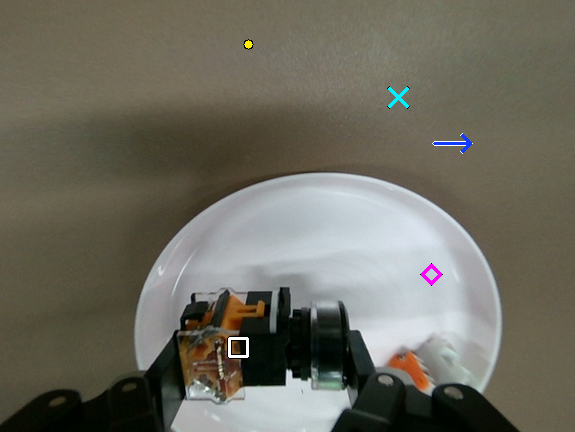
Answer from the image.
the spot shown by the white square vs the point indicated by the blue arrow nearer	spot shown by the white square
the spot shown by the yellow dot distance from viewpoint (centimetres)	15.1
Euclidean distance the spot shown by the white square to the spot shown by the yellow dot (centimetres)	12.6
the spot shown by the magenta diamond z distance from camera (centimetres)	18.3
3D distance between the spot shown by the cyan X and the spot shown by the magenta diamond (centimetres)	9.1
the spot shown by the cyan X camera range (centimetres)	16.0
